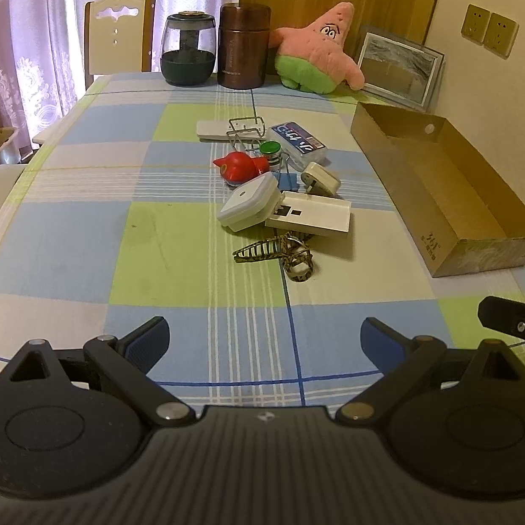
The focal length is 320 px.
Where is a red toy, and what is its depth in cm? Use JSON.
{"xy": [239, 166], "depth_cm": 38.3}
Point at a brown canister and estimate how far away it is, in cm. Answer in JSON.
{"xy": [243, 47], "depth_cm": 57.0}
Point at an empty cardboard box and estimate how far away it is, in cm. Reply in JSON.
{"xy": [450, 252], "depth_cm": 30.6}
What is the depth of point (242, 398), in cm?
23.4
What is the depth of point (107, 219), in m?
0.342
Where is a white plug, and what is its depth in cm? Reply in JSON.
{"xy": [321, 179], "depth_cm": 37.9}
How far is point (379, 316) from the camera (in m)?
0.299
